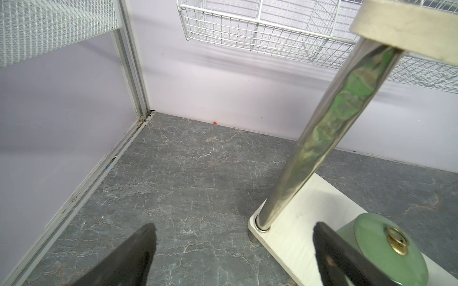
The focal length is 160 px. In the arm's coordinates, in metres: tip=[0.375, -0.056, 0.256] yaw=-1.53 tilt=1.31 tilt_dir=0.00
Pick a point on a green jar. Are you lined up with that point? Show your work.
Green jar: pixel (371, 232)
Spot straight below the gripper: below the image
Error right in the image: about 0.193 m
Error up in the image: about 0.040 m
Image right, in the arm's axes = (cos(yaw), sin(yaw)) = (cos(-1.53), sin(-1.53)) = (0.041, -0.999)
Image up, in the arm's axes = (-sin(yaw), cos(yaw)) = (0.999, 0.041)
Move = error right * image right + error up * image up = 0.193 * (0.041, -0.999) + 0.040 * (0.999, 0.041) = (0.048, -0.191) m
Goal = tip + move = (0.375, -0.056) + (0.048, -0.191) = (0.423, -0.247) m
Distance to move = sqrt(0.048^2 + (-0.191)^2) = 0.197 m
Lined up (within 0.02 m)? 0.197 >= 0.02, so no
